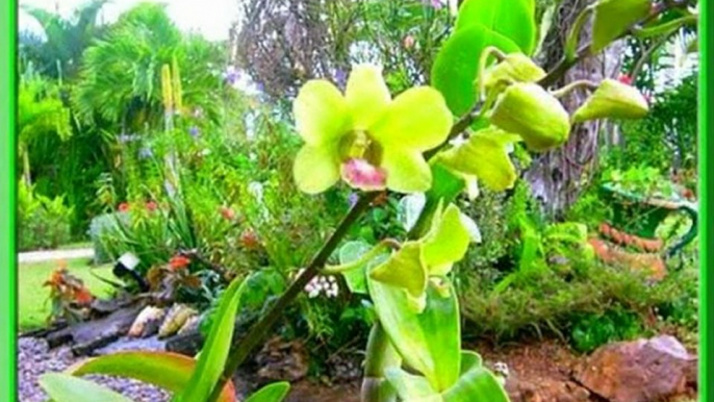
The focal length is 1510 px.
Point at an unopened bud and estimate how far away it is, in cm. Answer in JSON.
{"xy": [532, 116], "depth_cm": 58.2}
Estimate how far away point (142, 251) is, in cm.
73.7
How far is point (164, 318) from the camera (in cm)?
73.8
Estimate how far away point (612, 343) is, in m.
0.734
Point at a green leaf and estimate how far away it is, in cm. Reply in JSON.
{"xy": [423, 330], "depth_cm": 64.1}
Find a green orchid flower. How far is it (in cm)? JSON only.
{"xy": [367, 133], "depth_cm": 64.0}
